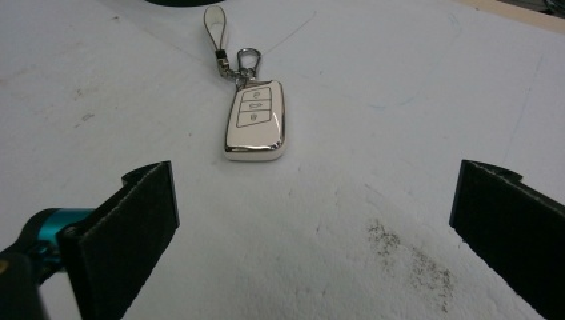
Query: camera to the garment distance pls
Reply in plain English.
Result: This photo doesn't show any garment.
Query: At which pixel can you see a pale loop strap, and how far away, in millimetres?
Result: [215, 24], 289 millimetres
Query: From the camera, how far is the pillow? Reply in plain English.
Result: I can't answer that: there isn't a pillow in the photo.
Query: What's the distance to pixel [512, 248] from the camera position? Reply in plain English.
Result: Roughly 72 millimetres.
